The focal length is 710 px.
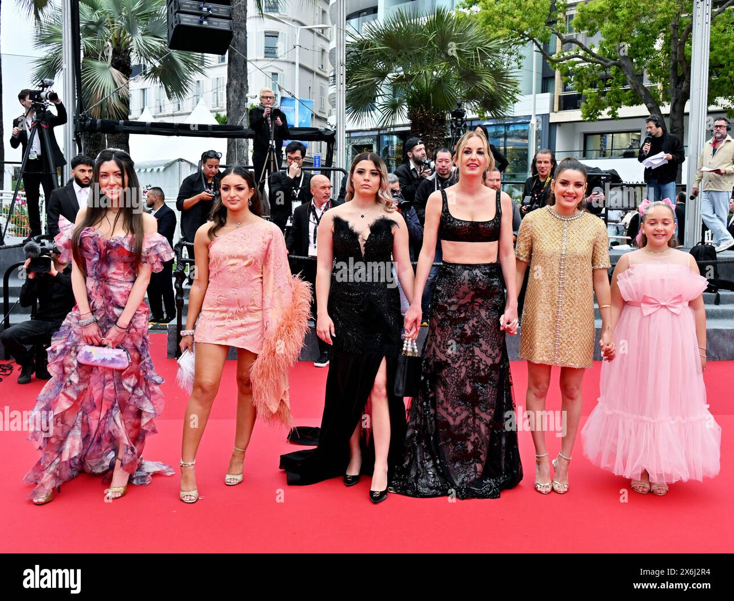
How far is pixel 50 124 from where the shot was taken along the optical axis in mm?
9098

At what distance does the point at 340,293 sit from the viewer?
166 inches

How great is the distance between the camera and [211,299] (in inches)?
157

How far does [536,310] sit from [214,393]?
1889 mm

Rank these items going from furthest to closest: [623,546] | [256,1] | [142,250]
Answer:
[256,1], [142,250], [623,546]

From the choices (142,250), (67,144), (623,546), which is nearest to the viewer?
(623,546)

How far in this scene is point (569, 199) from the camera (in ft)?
13.3

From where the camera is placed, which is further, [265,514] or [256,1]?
[256,1]

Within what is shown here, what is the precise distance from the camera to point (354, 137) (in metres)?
35.7

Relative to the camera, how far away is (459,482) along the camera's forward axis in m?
4.05

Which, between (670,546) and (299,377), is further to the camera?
(299,377)

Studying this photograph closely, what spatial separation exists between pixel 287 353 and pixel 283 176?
482 cm

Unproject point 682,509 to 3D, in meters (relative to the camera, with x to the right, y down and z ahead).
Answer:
(1.71, 1.13, 3.87)

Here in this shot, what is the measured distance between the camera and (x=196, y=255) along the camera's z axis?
13.4 ft

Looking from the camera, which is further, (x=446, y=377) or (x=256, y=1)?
(x=256, y=1)

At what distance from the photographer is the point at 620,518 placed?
147 inches

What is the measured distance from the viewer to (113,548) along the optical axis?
327 cm

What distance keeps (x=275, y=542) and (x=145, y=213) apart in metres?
2.04

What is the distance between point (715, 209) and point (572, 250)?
724cm

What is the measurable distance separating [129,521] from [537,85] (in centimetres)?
3099

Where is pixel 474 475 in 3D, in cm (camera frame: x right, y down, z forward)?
(61, 100, 407)

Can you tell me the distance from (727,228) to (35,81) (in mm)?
15490

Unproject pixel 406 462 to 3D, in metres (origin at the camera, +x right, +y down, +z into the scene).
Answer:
(0.23, 0.94, 4.17)
